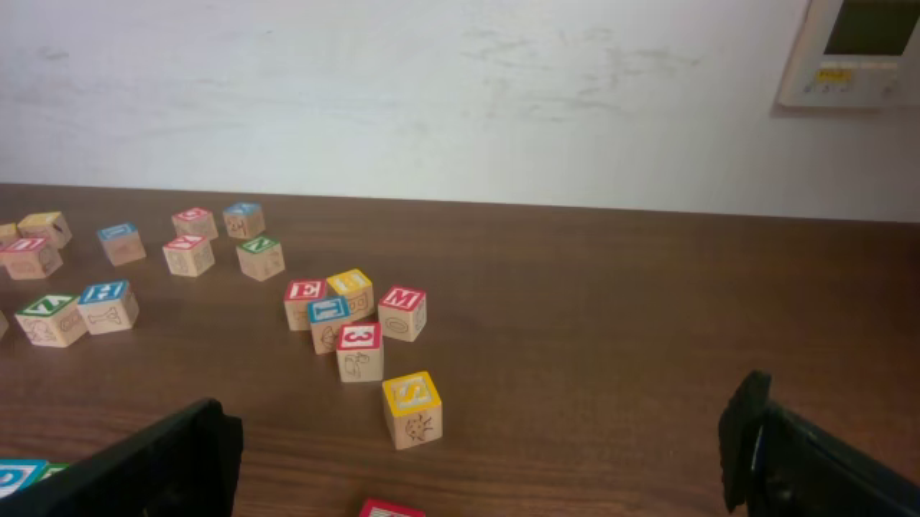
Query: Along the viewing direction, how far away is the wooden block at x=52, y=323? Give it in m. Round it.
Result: around 0.35 meters
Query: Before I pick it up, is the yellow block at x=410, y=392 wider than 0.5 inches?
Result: yes
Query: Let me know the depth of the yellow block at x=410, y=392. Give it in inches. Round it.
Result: around 11 inches
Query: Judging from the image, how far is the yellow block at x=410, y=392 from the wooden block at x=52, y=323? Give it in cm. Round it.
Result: around 29 centimeters
